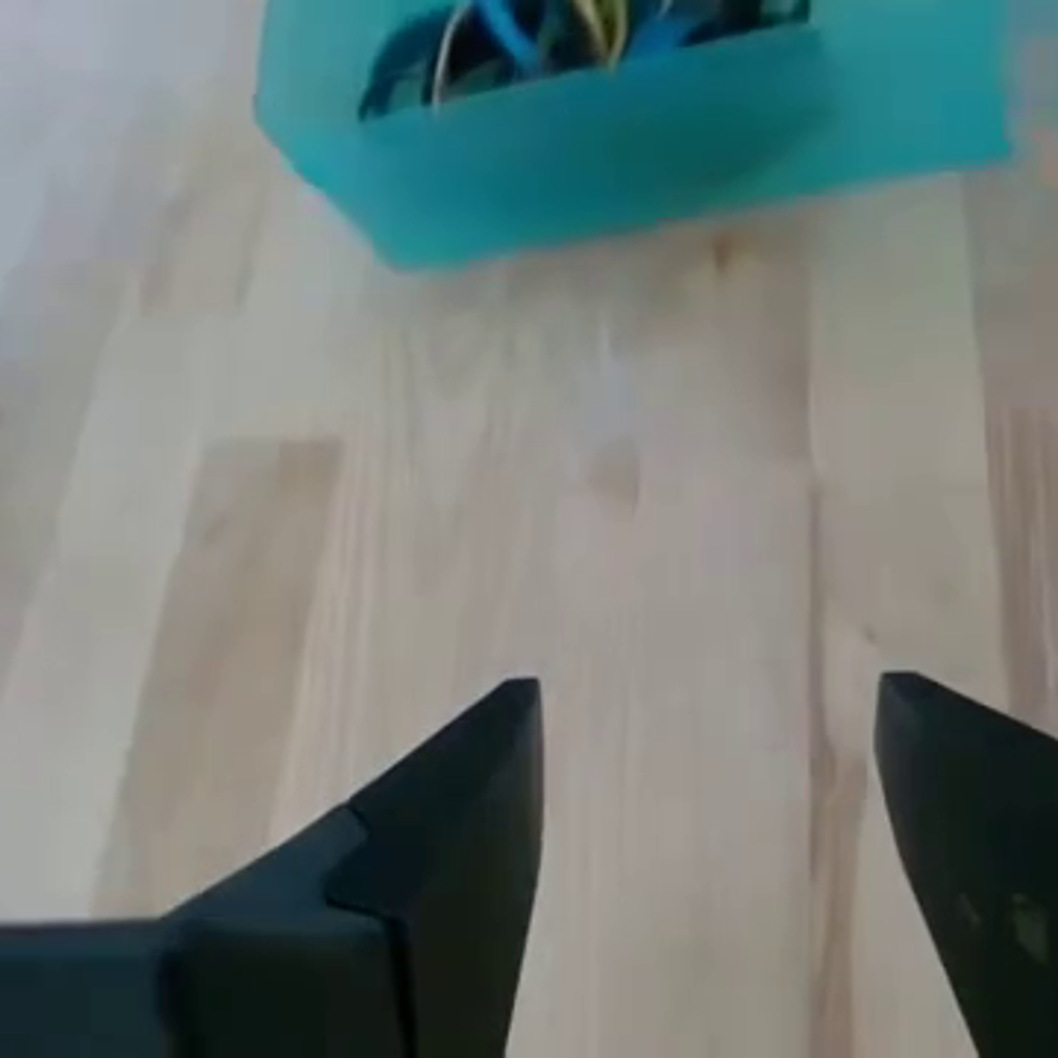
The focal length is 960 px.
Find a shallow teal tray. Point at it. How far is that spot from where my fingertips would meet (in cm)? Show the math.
Where the fingertips would meet: at (704, 707), depth: about 11.0 cm
Shallow teal tray: at (639, 133), depth: about 26.5 cm
Ahead = object depth - fingertip depth = 26.5 - 11.0 = 15.5 cm
Right of the fingertips: about -0.4 cm
Down from the fingertips: about -13.3 cm
Straight-line distance = sqrt(ahead^2 + right^2 + down^2) = sqrt(15.5^2 + (-0.4)^2 + (-13.3)^2) = 20.4 cm
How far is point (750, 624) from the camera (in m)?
0.248
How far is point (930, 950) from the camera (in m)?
0.212
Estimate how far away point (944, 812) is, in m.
0.088
